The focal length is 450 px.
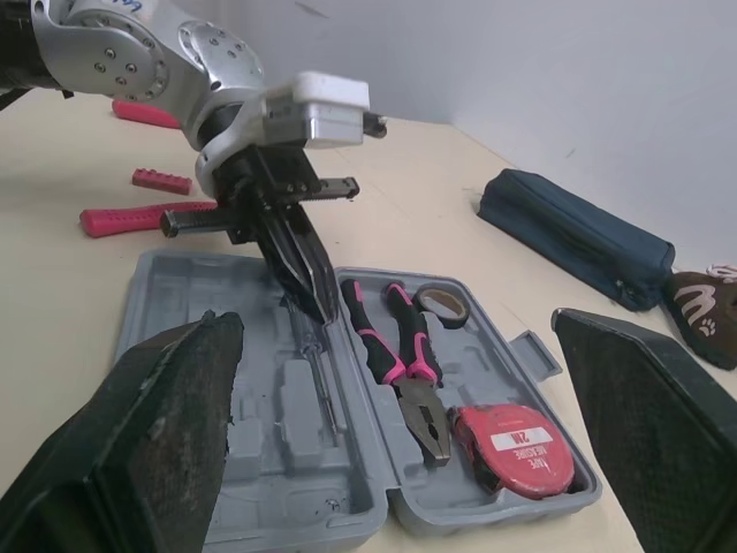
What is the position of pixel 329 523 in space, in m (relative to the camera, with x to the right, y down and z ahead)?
(-0.015, 0.097, 0.179)

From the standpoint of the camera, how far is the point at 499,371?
0.301 m

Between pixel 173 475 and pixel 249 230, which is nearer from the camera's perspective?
pixel 173 475

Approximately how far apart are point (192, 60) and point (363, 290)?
18.7cm

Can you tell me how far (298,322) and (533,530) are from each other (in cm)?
17.0

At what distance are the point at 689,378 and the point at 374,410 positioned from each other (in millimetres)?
185

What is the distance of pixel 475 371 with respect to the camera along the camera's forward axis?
296 millimetres

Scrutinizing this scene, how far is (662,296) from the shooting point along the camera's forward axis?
532 mm

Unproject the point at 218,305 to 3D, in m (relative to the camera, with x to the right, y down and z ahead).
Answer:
(-0.092, 0.016, 0.277)

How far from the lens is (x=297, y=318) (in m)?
0.285

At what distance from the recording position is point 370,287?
348mm

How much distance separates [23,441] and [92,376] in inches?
1.56

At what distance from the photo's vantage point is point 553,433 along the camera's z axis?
24.6 centimetres

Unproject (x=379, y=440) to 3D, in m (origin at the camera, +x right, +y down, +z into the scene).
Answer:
(0.006, 0.080, 0.223)

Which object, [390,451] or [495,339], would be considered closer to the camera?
[390,451]

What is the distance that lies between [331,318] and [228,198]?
0.094 meters

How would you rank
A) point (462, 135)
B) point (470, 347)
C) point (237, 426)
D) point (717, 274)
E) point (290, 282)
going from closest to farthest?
point (237, 426)
point (290, 282)
point (470, 347)
point (717, 274)
point (462, 135)

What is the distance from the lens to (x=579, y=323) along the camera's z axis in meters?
0.090

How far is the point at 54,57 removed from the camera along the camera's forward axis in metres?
0.250

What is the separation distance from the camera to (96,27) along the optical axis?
243mm

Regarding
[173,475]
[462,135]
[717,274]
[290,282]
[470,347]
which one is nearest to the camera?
[173,475]

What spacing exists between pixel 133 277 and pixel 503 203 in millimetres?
447
